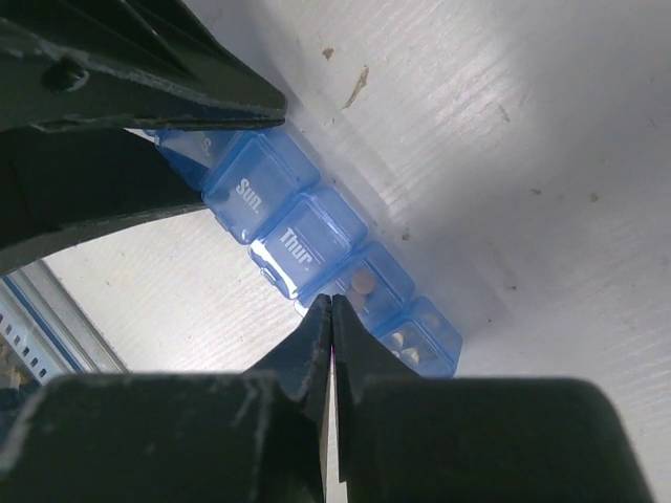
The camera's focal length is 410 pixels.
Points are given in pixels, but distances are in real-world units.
How much is the distance from the spot at 174,264 to the spot at 380,422?
=> 200 mm
dist the spot at 231,78 to the spot at 302,166?
=> 38 mm
I need to know if the spot at 405,179 is closer than 300 mm to the camera.
=> yes
For this image, determine the depth of the spot at 574,193.
=> 129 mm
The spot at 380,422 is less than 77 mm from camera, true?
=> yes
Depth reading at the spot at 174,264?
=> 216 mm
Which one is farther, camera-wise: the spot at 231,78 or the spot at 103,42?
=> the spot at 231,78
Depth to the spot at 302,166, please.
=> 152 mm
